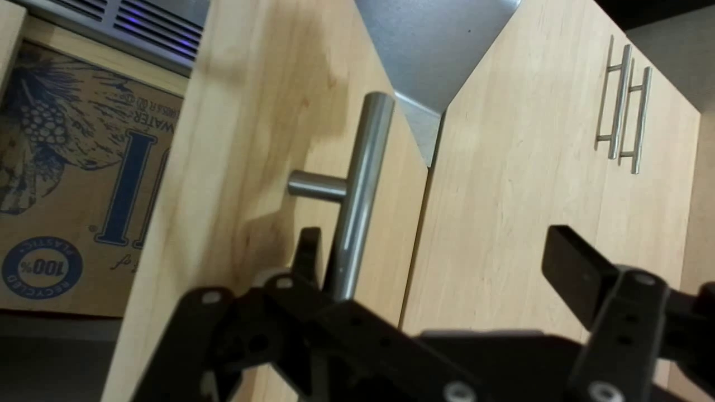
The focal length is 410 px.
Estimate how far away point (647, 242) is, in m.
0.774
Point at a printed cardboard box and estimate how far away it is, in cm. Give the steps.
Location: (84, 185)
Endpoints: (34, 311), (100, 66)
Size in pixels = sqrt((100 - 34)^2 + (311 - 66)^2) = 254 px
Actual size ≈ 17.9 cm
Distance = focal length * actual size / size in pixels = 410 * 17.9 / 254 = 28.9 cm
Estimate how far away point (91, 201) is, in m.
0.298
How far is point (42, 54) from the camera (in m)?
0.277
